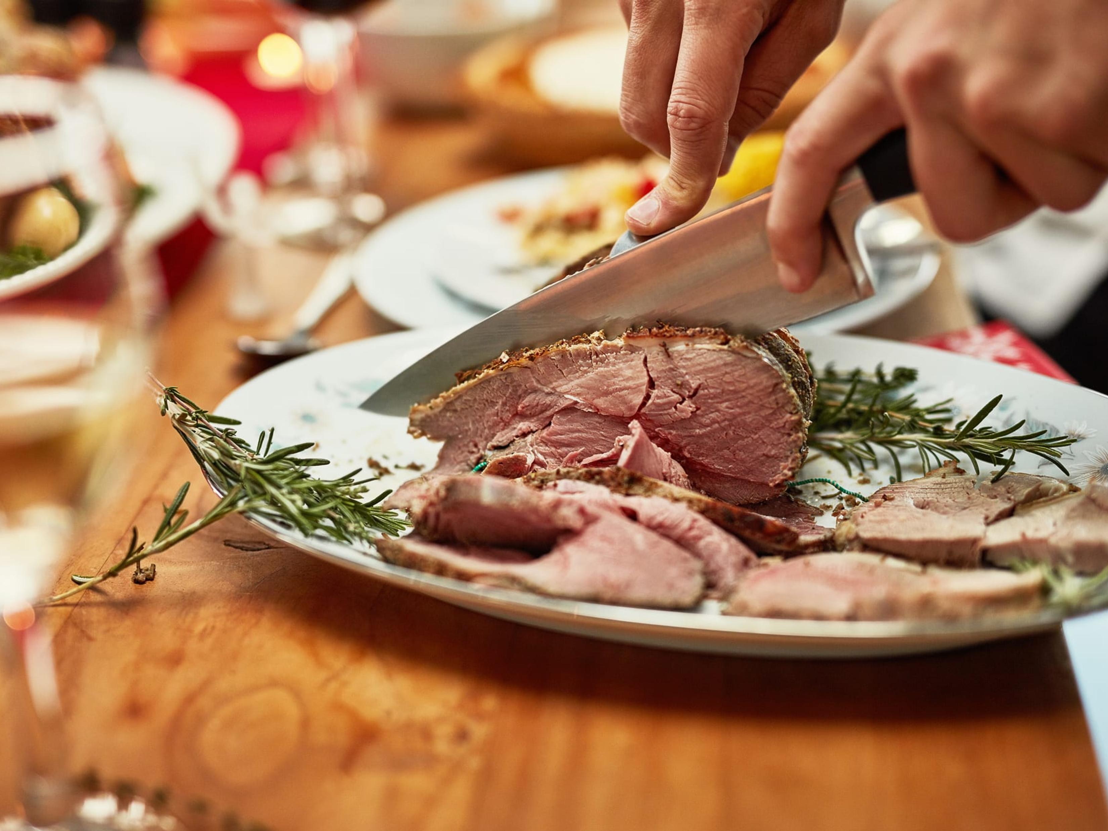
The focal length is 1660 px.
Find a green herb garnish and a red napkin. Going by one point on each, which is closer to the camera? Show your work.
Green herb garnish: pixel (250, 491), depth ≈ 52.5 cm
Red napkin: pixel (999, 348), depth ≈ 69.0 cm
Comparison: 52.5 < 69.0
Closer: green herb garnish
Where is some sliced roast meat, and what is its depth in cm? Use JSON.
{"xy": [639, 385], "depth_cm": 57.2}
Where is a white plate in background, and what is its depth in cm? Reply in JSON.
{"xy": [495, 277], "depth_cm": 75.2}
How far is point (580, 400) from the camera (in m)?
0.58
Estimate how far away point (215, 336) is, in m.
0.74
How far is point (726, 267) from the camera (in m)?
0.54
